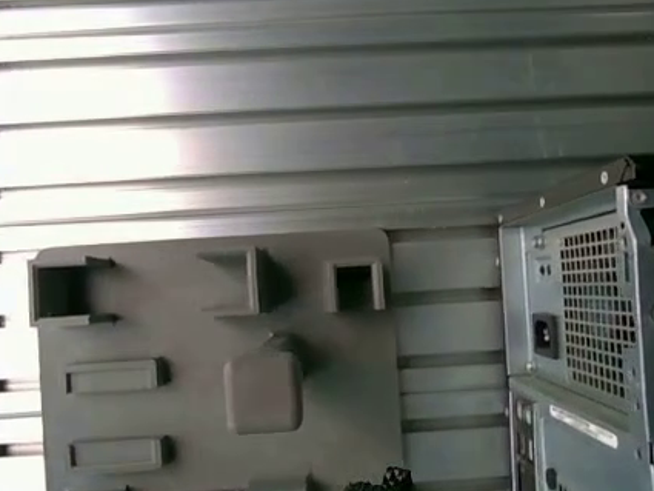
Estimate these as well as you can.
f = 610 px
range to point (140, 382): 14 inches.
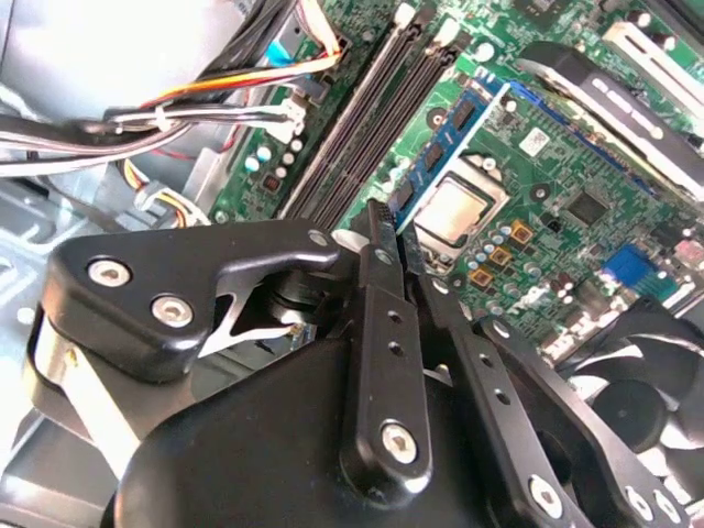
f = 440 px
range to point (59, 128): 7 inches.
